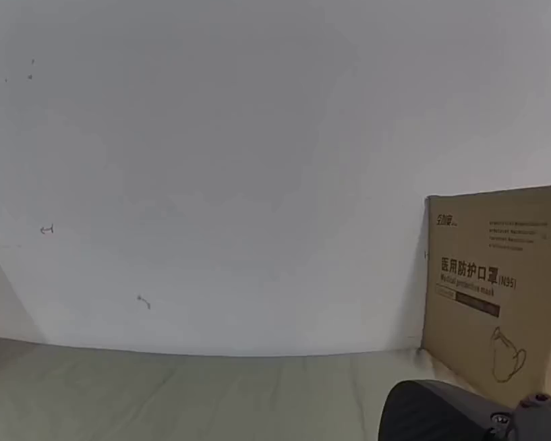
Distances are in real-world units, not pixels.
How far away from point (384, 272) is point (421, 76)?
0.670m

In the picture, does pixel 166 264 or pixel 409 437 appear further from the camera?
pixel 166 264

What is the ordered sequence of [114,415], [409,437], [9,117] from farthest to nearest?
[9,117] > [114,415] > [409,437]

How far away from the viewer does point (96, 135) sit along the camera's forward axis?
110.3 centimetres

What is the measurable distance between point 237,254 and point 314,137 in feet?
1.425

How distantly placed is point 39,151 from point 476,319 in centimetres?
141.7

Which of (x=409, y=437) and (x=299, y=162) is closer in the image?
(x=409, y=437)

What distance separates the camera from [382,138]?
4.021 feet

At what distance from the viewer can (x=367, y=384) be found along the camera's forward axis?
960mm

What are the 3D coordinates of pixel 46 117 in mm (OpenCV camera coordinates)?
(-746, -346, 1077)

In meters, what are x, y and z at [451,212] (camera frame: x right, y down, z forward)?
(0.540, -0.017, 1.114)

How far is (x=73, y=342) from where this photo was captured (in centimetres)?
109.5

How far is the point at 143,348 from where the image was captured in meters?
1.128

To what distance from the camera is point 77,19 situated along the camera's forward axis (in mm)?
1086

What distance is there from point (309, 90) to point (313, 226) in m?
0.428

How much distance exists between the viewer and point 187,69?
1141mm

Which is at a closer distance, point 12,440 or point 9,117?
point 12,440

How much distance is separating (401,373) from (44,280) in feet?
3.742

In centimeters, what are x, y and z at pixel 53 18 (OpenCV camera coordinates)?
(-75.4, -73.4, 107.3)

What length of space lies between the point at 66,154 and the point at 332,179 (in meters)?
0.859

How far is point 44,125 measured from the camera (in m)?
1.075

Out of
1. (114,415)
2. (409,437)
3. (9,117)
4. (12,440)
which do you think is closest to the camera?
(409,437)

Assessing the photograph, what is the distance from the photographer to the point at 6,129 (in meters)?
1.054
